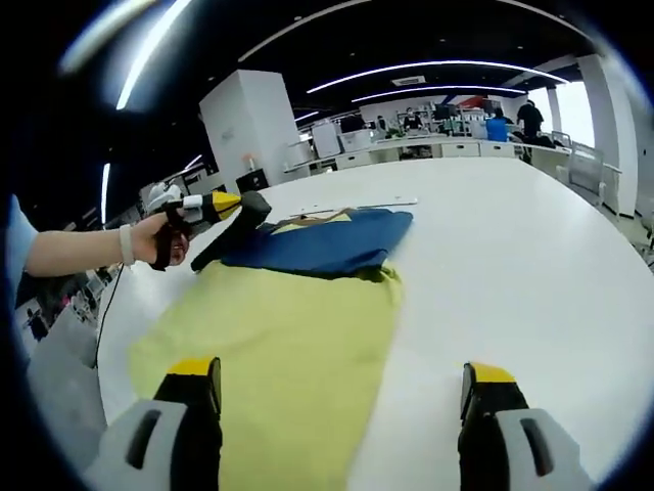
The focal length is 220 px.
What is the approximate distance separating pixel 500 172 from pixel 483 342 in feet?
1.949

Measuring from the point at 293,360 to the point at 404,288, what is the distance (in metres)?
0.117

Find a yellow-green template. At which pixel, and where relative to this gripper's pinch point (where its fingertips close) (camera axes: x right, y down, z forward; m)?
(276,358), offset (-0.062, 0.025, 0.031)

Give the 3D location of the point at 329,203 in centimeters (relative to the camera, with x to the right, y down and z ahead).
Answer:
(-2.2, -14.2, 51.4)

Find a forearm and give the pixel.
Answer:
(73, 251)

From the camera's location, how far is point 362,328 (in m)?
0.166

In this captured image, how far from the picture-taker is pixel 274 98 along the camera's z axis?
7.368ft

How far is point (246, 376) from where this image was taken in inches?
5.78

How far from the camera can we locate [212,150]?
8.809 feet

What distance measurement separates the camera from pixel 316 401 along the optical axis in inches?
4.71

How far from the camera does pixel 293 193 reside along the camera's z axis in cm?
76.1

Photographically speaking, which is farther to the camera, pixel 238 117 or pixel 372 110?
pixel 372 110

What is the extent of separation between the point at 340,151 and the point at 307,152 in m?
0.428

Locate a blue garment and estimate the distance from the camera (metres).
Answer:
(322, 244), 0.291 metres

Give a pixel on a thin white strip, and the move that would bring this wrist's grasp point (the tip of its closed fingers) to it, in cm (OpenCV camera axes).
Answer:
(402, 202), offset (11.1, -16.9, 26.5)

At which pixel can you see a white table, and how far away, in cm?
[510, 266], 17.2 cm

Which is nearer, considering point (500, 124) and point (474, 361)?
point (474, 361)

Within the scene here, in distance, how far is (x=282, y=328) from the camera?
18.8 centimetres

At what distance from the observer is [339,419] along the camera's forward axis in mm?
105

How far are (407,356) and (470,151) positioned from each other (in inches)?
85.74

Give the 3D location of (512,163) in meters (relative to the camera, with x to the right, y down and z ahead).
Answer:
(0.657, -0.369, 0.552)

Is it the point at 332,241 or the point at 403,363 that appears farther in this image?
the point at 332,241
